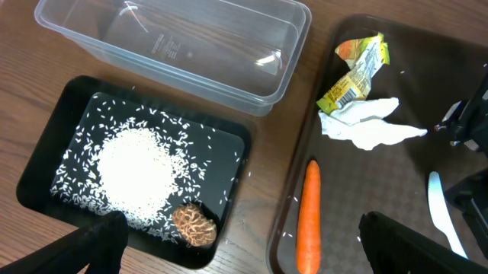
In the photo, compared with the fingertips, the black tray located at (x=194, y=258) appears lower.
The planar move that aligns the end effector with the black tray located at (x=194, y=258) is 6.7 centimetres to the left and 21.0 centimetres down.
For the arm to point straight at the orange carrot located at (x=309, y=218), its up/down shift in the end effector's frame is 15.9 centimetres down.
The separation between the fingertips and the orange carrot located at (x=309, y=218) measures 24.4 centimetres.
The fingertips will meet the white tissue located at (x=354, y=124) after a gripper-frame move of 14.4 centimetres to the right, 5.6 centimetres down and 23.0 centimetres forward.
